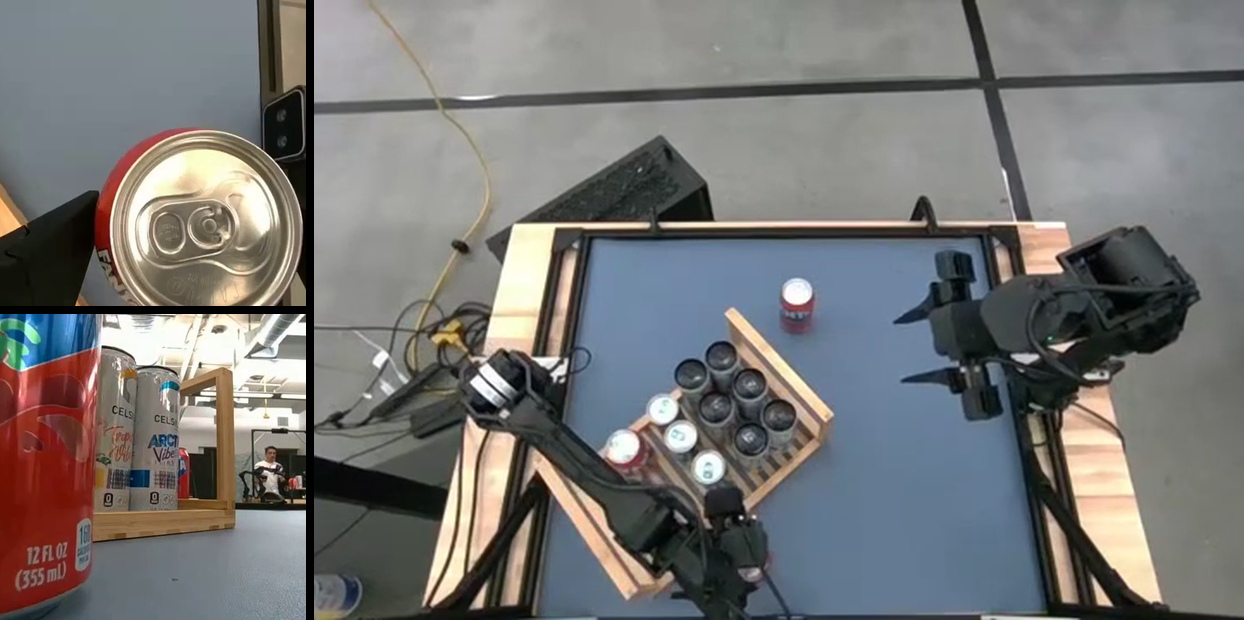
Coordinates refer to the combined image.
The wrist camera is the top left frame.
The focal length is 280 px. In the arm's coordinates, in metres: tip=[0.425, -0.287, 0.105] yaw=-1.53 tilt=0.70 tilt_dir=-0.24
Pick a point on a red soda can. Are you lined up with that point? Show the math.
Red soda can: pixel (201, 225)
Where the gripper would land if lowered straight down: (186, 203)
Error right in the image ~ -0.003 m
Error up in the image ~ -0.011 m
Image right, in the arm's axes = (cos(yaw), sin(yaw)) = (cos(-1.53), sin(-1.53)) = (0.041, -0.999)
Image up, in the arm's axes = (-sin(yaw), cos(yaw)) = (0.999, 0.041)
Move = error right * image right + error up * image up = -0.003 * (0.041, -0.999) + (-0.011) * (0.999, 0.041) = (-0.011, 0.003) m
Goal = tip + move = (0.425, -0.287) + (-0.011, 0.003) = (0.414, -0.284) m
Length of the move = sqrt((-0.011)**2 + 0.003**2) = 0.011 m
Lined up (within 0.02 m)? 0.011 < 0.02, so yes
